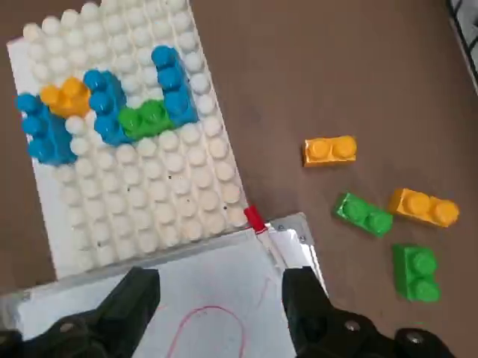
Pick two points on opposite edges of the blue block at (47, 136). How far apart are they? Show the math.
True size ≈ 9.4 cm
Edge pixels: (37, 96), (55, 166)
Size in the image = √((55 − 37)² + (166 − 96)²) = 72 px
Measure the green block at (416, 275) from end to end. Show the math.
True size ≈ 6.3 cm
Edge pixels: (414, 245), (418, 300)
Size in the image = √((418 − 414)² + (300 − 245)²) = 55 px
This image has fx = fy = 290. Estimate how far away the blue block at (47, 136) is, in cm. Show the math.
Depth = focal length × true size ÷ size in the image = 290 × 9.4 ÷ 72 = 37.9 cm
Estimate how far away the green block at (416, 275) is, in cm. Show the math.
Depth = focal length × true size ÷ size in the image = 290 × 6.3 ÷ 55 = 33.2 cm
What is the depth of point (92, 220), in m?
0.397
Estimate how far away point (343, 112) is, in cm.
40.6
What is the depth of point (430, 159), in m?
0.389
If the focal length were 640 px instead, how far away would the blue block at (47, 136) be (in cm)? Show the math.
Depth = focal length × true size ÷ size in the image = 640 × 9.4 ÷ 72 = 83.6 cm
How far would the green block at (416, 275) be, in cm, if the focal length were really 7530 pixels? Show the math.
Depth = focal length × true size ÷ size in the image = 7530 × 6.3 ÷ 55 = 862.5 cm
